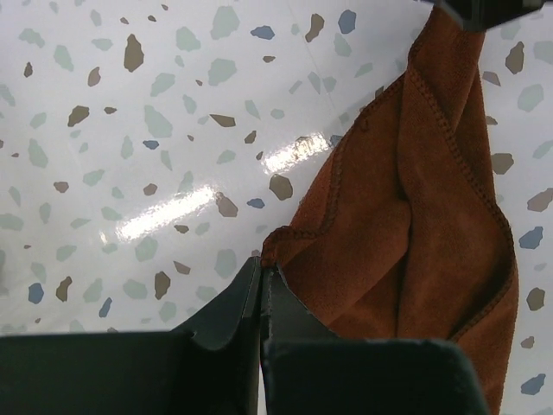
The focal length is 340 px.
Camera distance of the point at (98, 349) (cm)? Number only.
3.3
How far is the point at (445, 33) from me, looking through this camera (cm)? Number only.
20.9
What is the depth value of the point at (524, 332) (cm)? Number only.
23.1
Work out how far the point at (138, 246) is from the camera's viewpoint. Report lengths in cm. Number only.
24.1
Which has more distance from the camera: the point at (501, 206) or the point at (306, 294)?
point at (501, 206)
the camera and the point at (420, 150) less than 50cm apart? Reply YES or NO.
YES.
